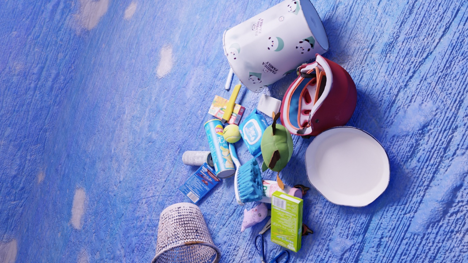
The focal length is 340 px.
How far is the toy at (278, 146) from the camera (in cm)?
94.0
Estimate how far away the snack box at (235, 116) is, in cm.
124.9
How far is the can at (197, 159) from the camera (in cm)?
127.0
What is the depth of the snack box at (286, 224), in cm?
92.1
